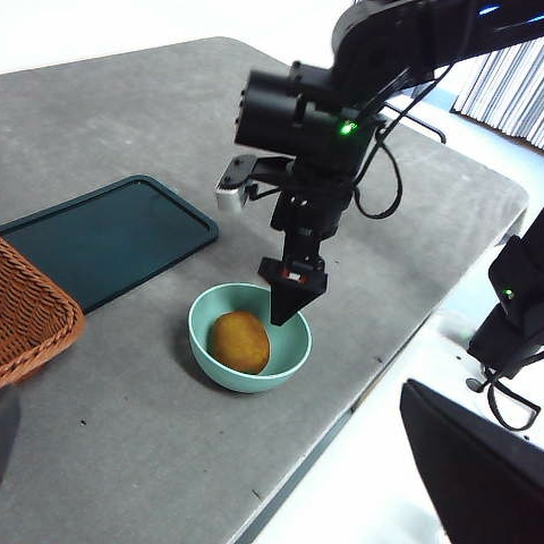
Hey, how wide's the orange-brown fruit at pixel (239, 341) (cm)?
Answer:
approximately 6 centimetres
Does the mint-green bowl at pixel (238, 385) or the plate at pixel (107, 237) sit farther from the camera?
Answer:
the plate
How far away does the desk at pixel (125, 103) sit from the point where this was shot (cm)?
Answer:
approximately 90 centimetres
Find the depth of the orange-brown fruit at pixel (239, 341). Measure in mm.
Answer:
approximately 486 millimetres
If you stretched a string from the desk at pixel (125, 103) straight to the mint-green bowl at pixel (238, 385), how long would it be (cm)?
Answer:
approximately 61 centimetres
